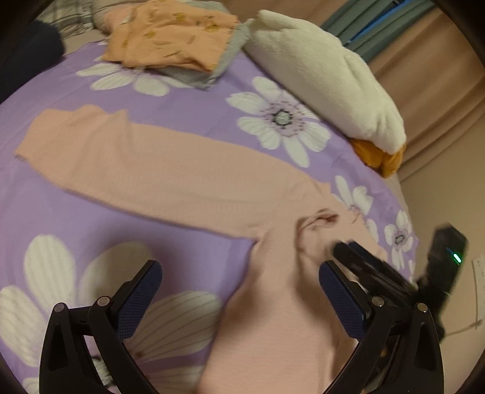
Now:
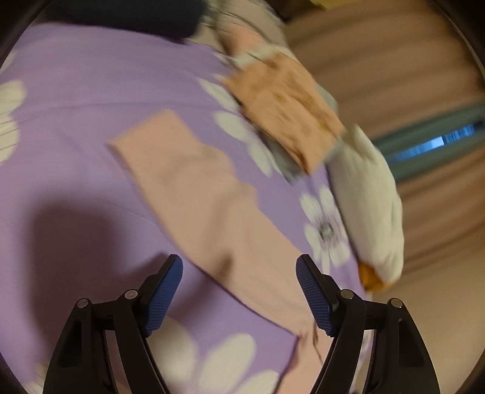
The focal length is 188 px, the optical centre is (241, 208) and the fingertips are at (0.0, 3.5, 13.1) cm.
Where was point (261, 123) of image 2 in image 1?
[139, 62]
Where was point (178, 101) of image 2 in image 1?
[57, 99]
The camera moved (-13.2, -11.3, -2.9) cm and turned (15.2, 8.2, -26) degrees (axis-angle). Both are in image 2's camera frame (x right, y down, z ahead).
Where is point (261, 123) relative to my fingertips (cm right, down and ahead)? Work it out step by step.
Match in image 1: (139, 62)
Lens distortion: too large to triangulate
Depth ≈ 31.0 cm
Right of the camera ≈ 3.5 cm
Down from the camera ≈ -15.3 cm
From the fingertips = (right, down, depth) - fingertips = (3.5, -15.3, 31.0) - (0.0, 3.5, 13.1) = (3.5, -18.8, 17.9) cm
Between the fingers? no
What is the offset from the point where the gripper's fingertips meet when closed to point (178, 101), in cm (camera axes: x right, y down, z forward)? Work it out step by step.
Match in image 1: (57, 99)
Lens distortion: too large to triangulate
Depth ≈ 18.5 cm
Right of the camera ≈ -7.4 cm
Down from the camera ≈ -12.5 cm
From the fingertips = (right, down, depth) - fingertips = (-7.4, -12.5, 18.5) - (0.0, 3.5, 13.1) = (-7.4, -16.0, 5.4) cm
Between the fingers? no
